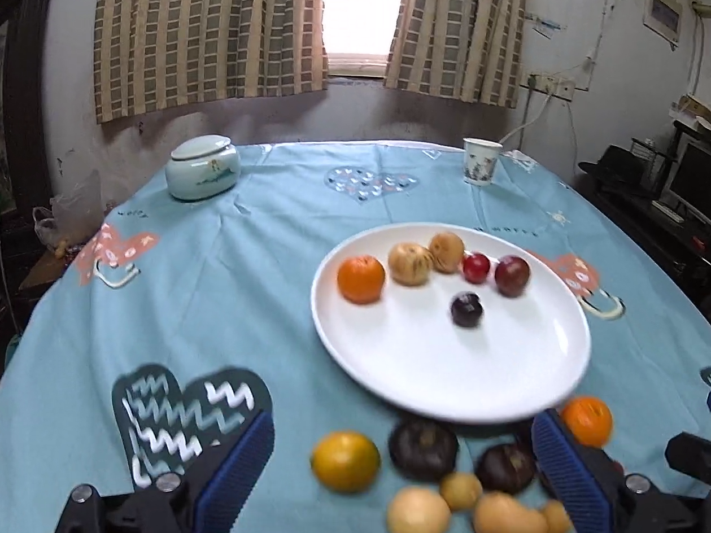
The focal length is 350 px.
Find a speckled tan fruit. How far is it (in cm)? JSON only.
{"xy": [410, 263], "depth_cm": 33.3}
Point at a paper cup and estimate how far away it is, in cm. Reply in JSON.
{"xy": [481, 161], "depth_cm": 58.9}
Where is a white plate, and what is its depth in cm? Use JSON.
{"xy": [430, 368], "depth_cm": 27.8}
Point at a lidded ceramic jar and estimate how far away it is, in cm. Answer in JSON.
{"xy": [204, 166], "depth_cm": 44.6}
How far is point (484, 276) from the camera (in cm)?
35.9
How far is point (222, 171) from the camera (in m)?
0.472
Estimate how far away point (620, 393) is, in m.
0.279
